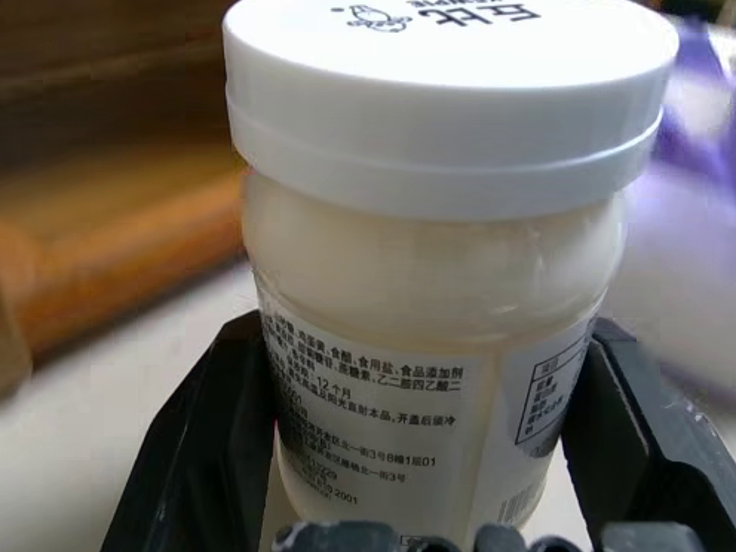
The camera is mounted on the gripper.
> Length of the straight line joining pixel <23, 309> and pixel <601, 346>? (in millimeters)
134
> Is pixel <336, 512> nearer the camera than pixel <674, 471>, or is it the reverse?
pixel <674, 471>
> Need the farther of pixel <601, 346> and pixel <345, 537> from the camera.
pixel <601, 346>
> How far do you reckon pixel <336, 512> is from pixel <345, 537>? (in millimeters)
33
